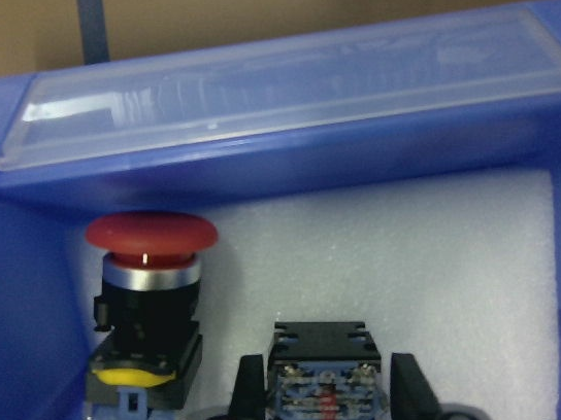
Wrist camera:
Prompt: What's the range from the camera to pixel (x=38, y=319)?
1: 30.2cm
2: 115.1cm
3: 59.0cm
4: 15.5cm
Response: 4

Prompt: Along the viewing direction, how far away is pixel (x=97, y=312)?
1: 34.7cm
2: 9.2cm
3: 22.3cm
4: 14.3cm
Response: 4

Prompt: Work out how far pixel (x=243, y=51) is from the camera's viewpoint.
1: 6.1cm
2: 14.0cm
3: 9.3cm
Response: 2

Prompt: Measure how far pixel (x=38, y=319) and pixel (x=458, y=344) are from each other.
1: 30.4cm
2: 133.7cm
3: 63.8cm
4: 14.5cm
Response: 4

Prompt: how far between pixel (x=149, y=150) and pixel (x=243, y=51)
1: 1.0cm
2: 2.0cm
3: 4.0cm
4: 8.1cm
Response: 3

